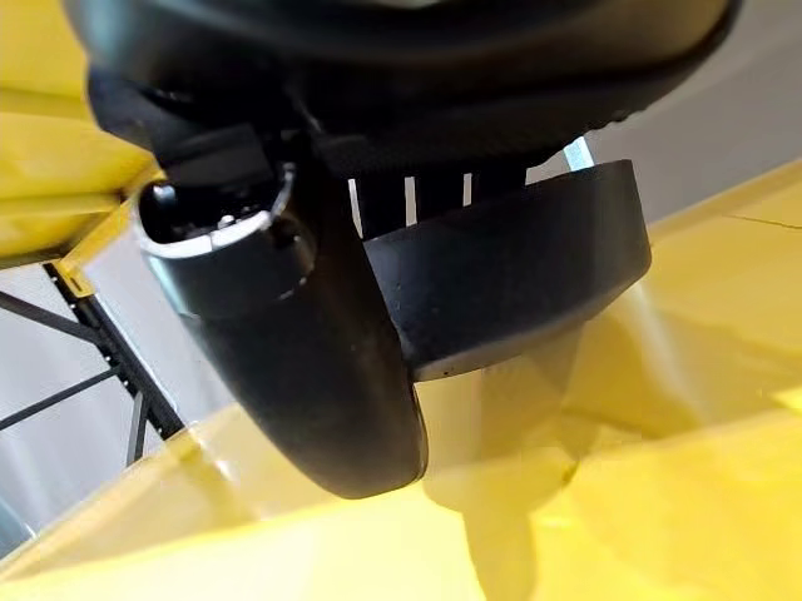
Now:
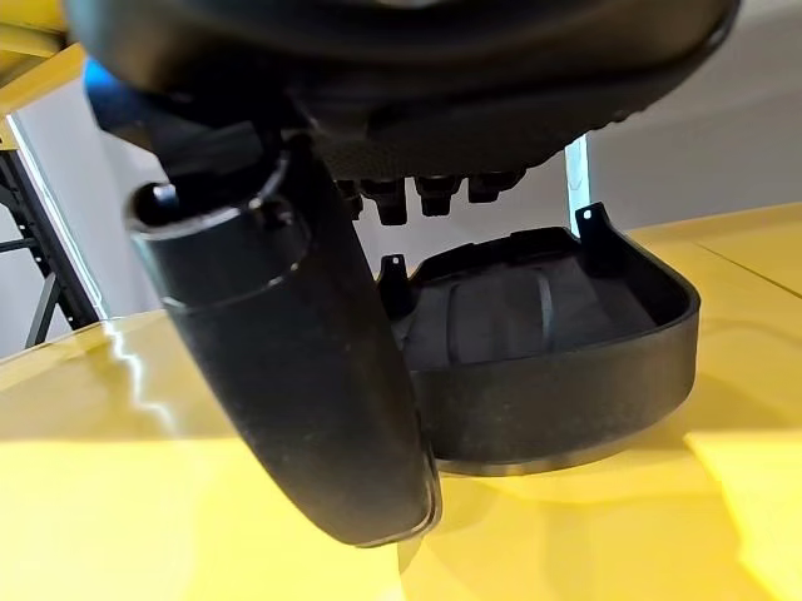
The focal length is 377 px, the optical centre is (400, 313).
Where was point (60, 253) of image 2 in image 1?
[142, 372]
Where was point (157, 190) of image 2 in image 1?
on the gripper
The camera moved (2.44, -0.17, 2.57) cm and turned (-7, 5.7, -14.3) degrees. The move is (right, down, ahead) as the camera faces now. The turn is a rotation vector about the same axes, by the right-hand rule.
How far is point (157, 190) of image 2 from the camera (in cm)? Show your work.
Same point in image 1: it moves with the camera, so can't triangulate
Depth ≈ 5.2 cm
